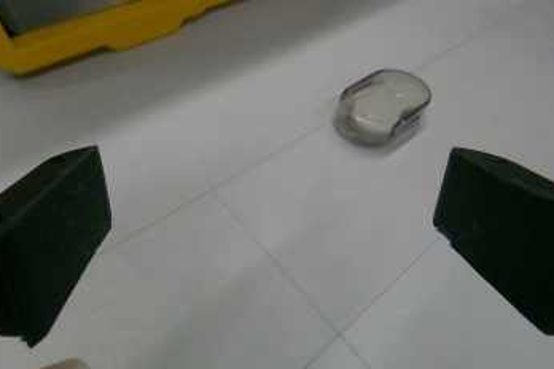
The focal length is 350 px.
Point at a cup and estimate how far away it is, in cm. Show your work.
Pixel: (381, 107)
Edge pixels: (358, 81), (403, 131)
Apparent size = sqrt((403 - 358)**2 + (131 - 81)**2) = 67 px
True size ~ 4.2 cm
Distance = focal length * true size / apparent size = 350 * 4.2 / 67 = 21.9 cm
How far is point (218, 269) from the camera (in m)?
0.156
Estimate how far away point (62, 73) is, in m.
0.234
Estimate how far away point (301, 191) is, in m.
0.184
